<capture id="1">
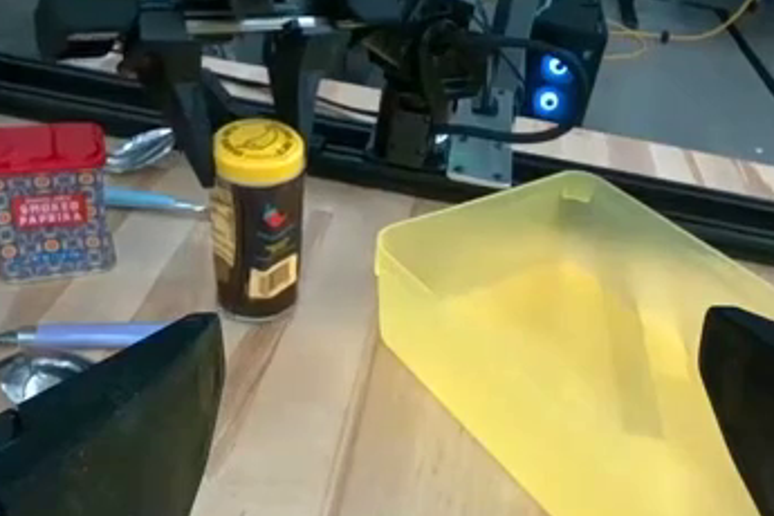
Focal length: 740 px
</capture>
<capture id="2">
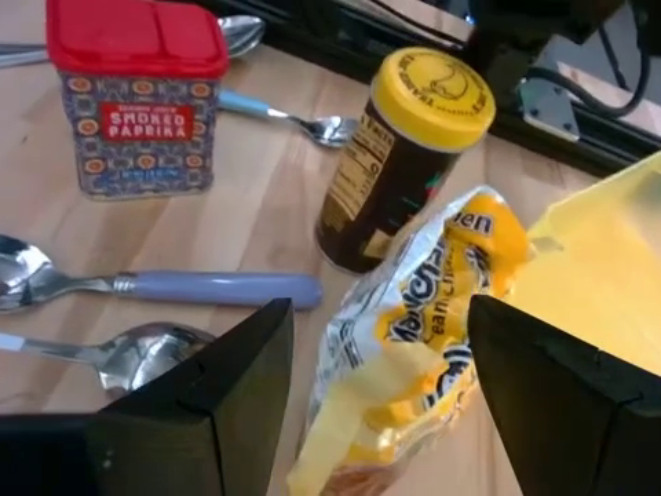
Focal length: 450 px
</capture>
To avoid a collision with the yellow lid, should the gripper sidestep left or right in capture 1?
right
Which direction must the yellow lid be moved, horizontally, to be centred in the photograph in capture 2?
left
